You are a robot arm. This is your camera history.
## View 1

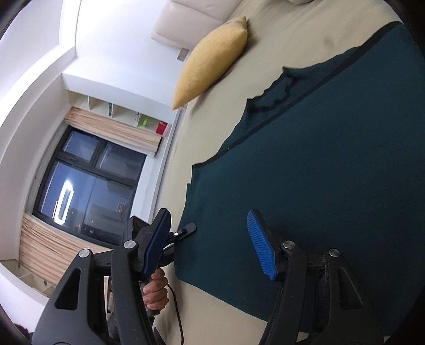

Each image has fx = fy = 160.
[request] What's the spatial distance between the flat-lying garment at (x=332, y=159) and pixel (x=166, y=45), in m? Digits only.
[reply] 1.96
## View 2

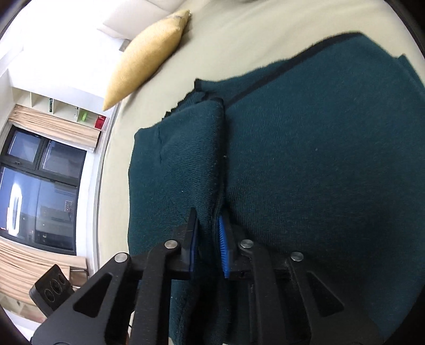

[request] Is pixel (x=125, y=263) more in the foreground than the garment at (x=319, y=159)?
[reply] Yes.
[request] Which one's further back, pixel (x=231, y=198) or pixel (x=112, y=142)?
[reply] pixel (x=112, y=142)
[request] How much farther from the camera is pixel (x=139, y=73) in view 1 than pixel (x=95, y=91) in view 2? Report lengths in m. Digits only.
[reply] 0.35
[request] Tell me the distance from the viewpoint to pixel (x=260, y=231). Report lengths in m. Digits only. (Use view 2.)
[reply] 0.10
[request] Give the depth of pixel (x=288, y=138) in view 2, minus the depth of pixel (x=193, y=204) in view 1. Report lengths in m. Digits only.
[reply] -0.19
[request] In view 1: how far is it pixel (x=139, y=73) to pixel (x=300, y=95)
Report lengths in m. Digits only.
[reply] 2.28
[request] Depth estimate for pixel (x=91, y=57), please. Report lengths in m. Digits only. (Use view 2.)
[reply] 1.20
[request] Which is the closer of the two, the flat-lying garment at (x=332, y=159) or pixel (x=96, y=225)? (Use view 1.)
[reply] flat-lying garment at (x=332, y=159)
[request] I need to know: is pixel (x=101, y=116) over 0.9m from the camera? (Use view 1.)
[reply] Yes.
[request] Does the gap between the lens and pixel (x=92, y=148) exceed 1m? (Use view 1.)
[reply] Yes.
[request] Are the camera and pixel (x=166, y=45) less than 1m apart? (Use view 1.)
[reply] No.
